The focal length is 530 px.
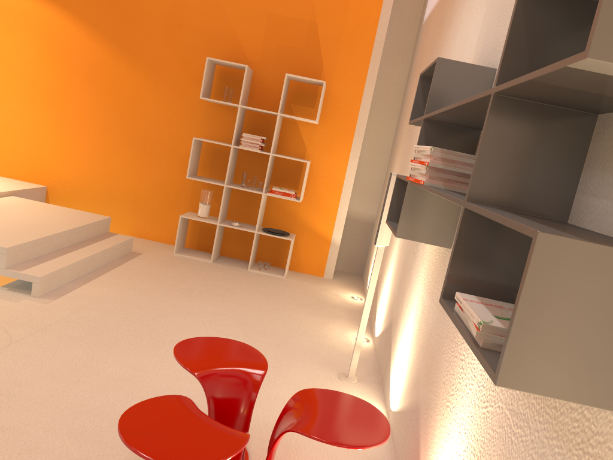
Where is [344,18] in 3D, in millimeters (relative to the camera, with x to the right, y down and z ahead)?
(387, -2151, 5411)

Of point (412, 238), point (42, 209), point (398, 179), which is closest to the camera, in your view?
point (412, 238)

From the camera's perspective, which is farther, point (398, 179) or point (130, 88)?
point (130, 88)

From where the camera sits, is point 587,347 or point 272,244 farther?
point 272,244

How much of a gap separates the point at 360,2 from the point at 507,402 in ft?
15.8

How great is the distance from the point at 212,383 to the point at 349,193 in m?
3.84

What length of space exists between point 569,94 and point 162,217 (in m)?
5.20

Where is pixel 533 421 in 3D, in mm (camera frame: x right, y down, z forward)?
(536, 452, 1255)

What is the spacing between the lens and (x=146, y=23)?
5.53 m

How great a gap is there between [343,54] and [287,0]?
0.78 m

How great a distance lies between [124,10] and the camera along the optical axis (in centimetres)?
552

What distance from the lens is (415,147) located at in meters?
2.16

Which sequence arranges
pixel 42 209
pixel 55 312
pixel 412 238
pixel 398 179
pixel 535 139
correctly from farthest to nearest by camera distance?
pixel 42 209, pixel 55 312, pixel 398 179, pixel 412 238, pixel 535 139

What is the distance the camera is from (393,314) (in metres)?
3.51

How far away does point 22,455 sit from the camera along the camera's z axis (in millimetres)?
2042

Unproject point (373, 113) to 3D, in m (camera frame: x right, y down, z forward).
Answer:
(0.76, -1.32, 6.02)

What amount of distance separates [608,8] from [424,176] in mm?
1240

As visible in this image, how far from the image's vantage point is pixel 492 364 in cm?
93

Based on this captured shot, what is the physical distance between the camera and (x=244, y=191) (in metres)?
5.73

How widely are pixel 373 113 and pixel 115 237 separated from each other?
3.09 m

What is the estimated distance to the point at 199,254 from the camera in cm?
564

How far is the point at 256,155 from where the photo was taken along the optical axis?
567 centimetres

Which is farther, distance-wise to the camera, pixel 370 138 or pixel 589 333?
pixel 370 138
